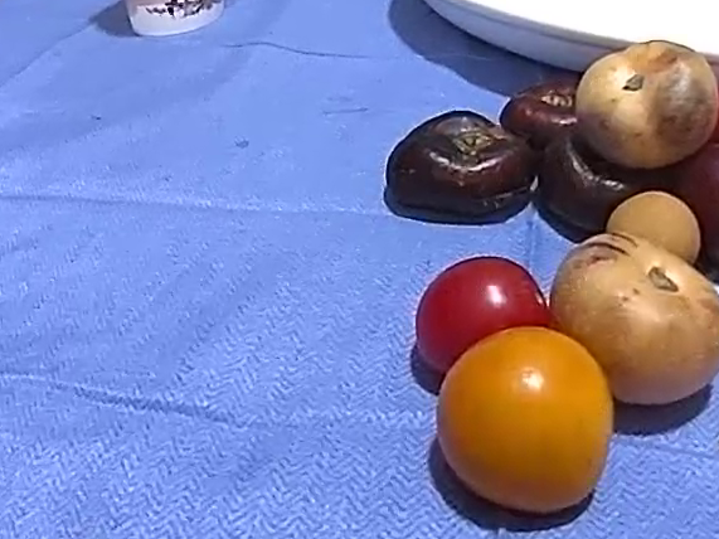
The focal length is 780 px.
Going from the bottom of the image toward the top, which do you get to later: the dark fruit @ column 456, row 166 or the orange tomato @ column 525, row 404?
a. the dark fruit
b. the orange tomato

a

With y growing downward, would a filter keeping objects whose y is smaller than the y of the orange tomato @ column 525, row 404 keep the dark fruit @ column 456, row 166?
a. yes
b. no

a

